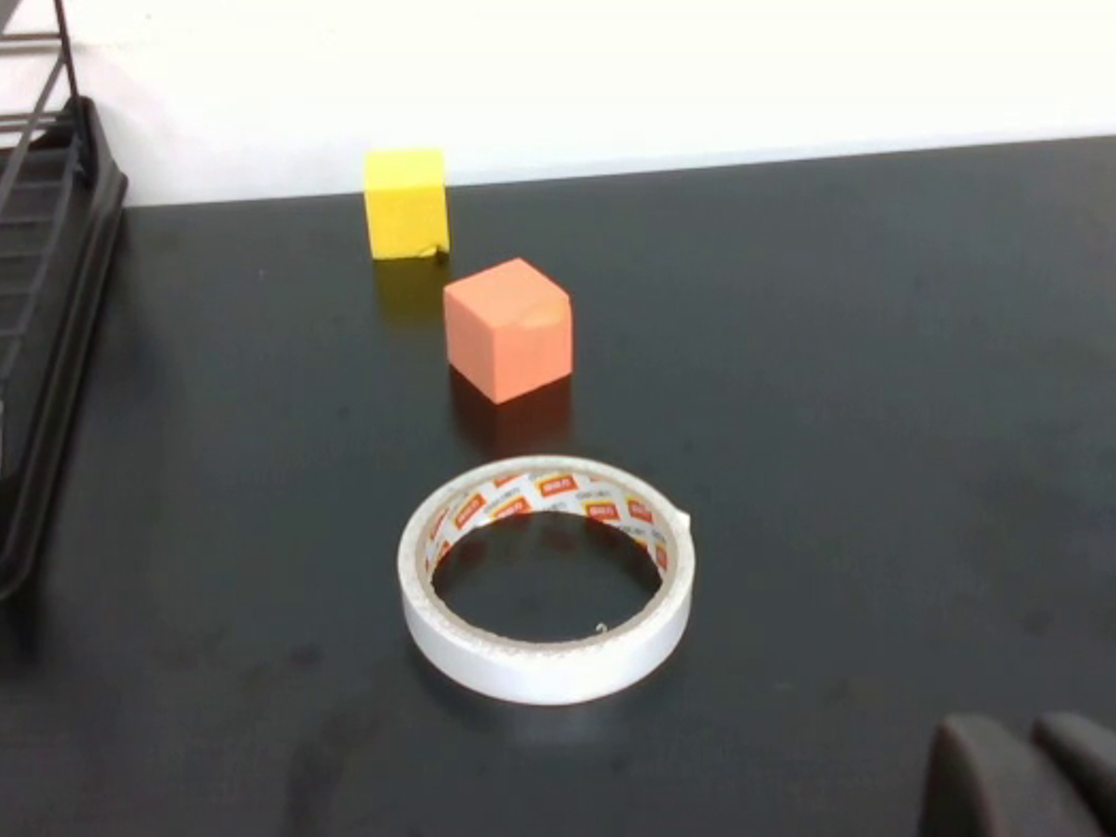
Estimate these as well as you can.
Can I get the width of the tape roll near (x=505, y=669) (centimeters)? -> approximately 8.9 cm
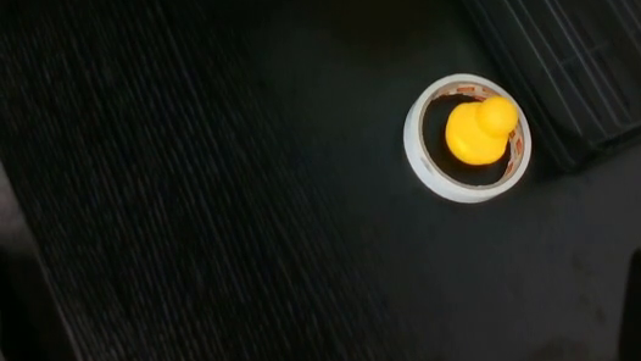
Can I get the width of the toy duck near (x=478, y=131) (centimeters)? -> approximately 4.5 cm
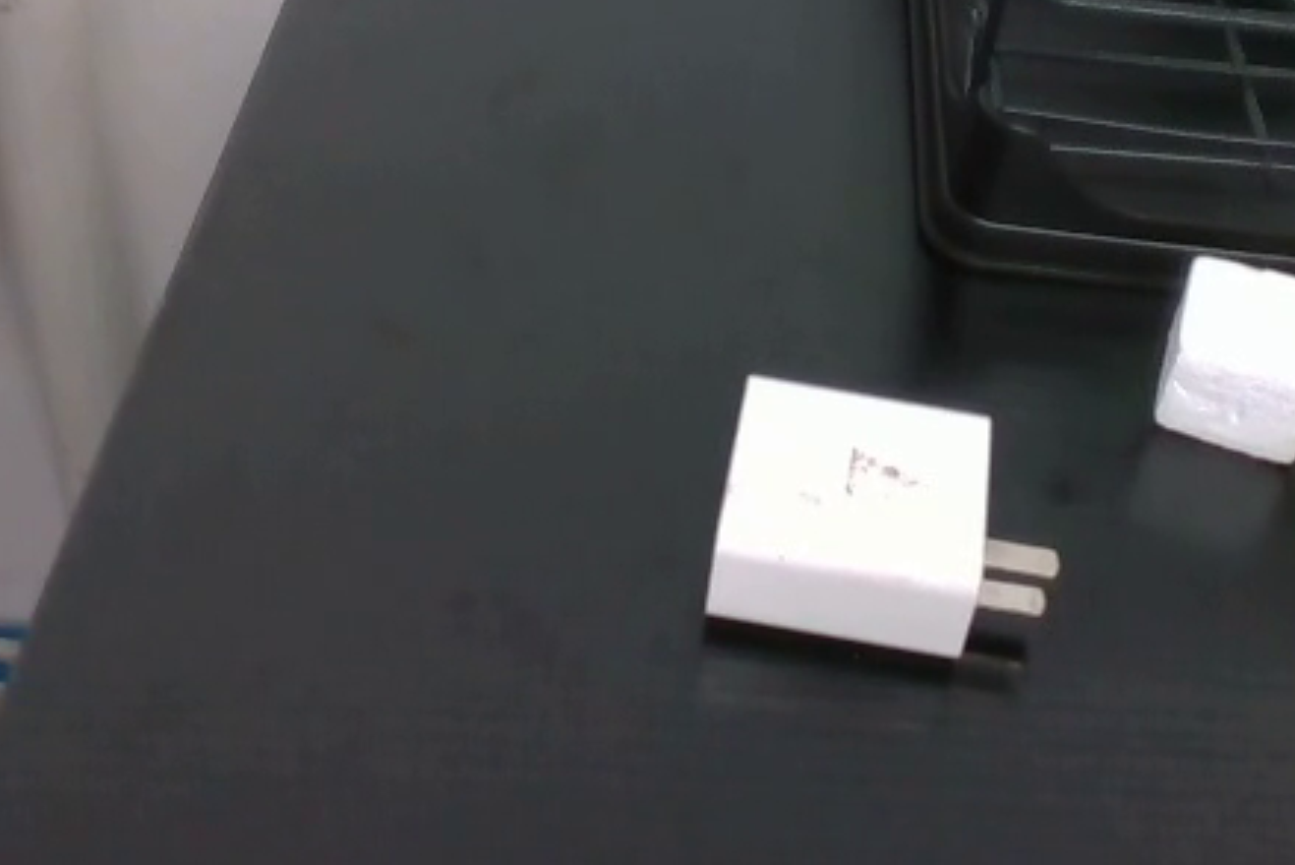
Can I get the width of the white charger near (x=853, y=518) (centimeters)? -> approximately 5.1 cm
